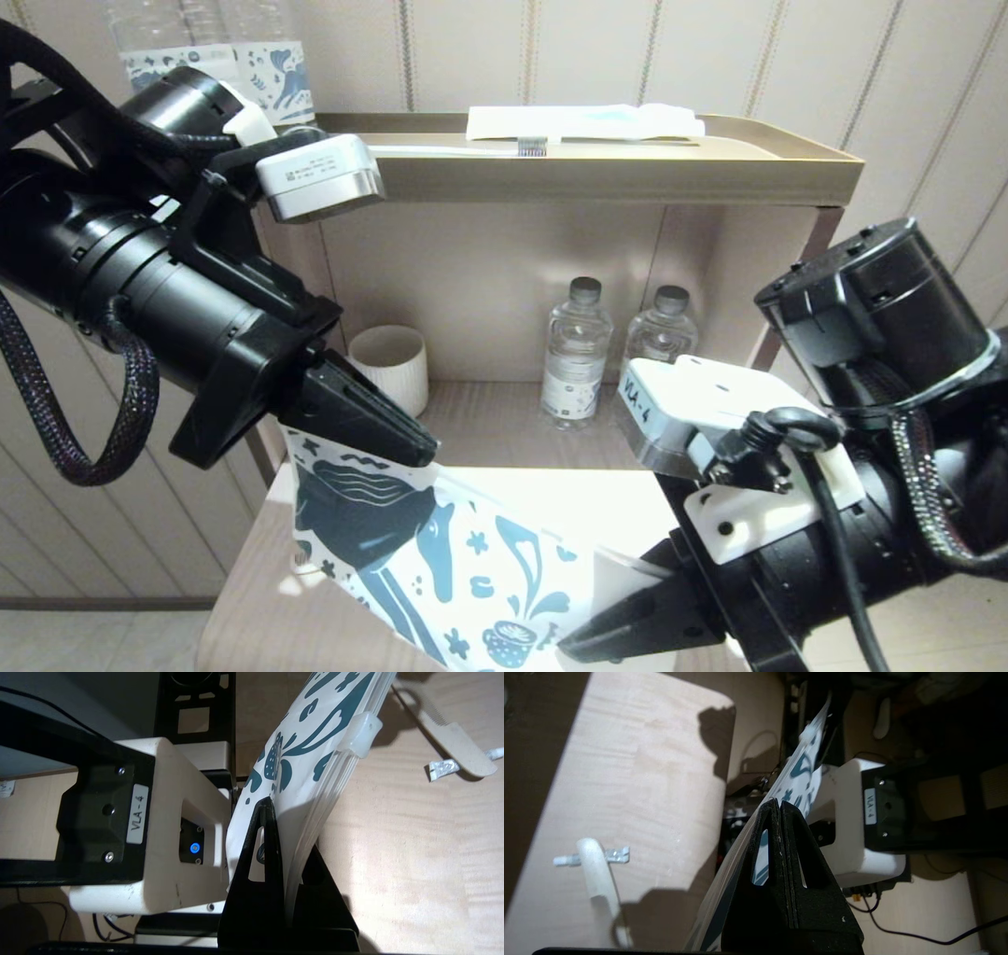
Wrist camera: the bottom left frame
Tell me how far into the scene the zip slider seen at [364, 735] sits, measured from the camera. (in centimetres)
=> About 6.8 centimetres from the camera.
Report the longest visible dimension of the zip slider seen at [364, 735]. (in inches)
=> It's about 0.5 inches long.
